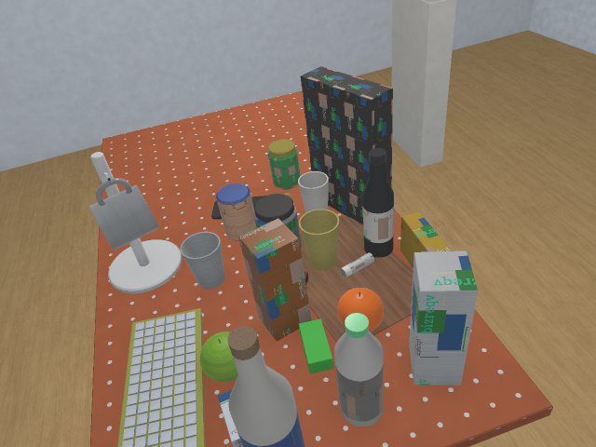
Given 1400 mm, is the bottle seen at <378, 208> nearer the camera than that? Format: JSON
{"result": true}
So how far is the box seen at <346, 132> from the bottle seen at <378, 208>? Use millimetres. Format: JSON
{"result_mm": 167}
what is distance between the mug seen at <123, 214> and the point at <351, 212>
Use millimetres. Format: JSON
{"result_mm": 489}
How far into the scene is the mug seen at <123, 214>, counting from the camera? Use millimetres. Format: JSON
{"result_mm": 811}
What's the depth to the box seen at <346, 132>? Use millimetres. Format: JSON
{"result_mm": 941}
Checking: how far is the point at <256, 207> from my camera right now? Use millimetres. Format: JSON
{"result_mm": 953}
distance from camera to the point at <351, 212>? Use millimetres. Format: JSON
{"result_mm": 1068}
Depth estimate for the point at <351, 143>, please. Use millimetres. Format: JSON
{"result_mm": 948}
